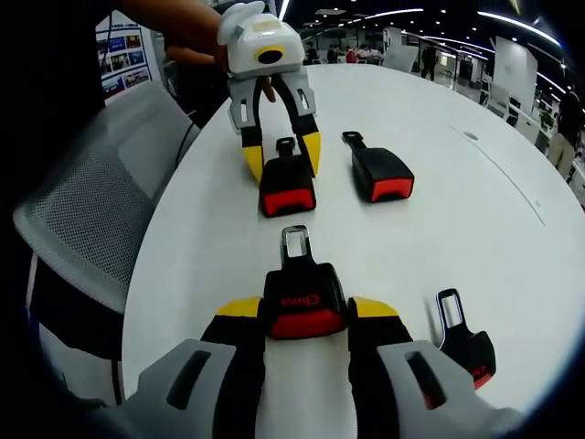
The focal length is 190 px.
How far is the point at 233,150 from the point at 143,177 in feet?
0.557

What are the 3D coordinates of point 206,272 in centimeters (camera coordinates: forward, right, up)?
(15.0, -8.0, -5.0)

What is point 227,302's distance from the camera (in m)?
0.130

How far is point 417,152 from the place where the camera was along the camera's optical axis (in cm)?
23.5

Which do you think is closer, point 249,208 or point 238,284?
point 238,284

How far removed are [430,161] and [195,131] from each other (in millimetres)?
497

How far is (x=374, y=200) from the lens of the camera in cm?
17.5

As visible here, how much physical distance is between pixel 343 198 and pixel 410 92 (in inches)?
24.85

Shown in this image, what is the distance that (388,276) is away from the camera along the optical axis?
0.128 m

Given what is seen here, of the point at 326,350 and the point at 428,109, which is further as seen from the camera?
the point at 428,109

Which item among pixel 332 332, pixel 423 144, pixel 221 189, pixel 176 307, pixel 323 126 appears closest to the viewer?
pixel 332 332

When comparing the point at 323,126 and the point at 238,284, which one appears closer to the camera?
the point at 238,284

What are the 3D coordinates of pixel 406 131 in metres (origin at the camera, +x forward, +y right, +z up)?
(0.284, 0.192, 0.150)

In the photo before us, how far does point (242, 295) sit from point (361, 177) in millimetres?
154

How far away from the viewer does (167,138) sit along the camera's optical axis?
0.316 metres

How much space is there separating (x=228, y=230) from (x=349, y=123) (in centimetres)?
27.9

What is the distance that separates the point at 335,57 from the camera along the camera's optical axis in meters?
4.038

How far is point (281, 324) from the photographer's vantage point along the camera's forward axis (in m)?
0.093

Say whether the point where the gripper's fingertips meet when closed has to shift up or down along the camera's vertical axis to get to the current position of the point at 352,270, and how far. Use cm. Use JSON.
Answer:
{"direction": "up", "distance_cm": 2.1}

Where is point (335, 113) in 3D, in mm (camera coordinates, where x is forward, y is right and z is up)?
(354, 75, 208)

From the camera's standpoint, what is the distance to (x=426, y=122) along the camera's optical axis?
315 millimetres

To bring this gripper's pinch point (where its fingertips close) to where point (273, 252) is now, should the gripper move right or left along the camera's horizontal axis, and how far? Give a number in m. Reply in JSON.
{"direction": "left", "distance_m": 0.024}

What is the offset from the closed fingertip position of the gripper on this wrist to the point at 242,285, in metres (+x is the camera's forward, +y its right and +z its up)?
(0.013, -0.047, 0.007)

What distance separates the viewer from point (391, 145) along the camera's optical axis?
0.250m

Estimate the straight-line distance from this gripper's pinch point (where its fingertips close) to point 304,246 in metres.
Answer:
0.046

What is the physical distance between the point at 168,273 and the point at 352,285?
166 millimetres

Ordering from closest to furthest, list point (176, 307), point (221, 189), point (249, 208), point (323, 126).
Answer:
point (176, 307), point (249, 208), point (221, 189), point (323, 126)
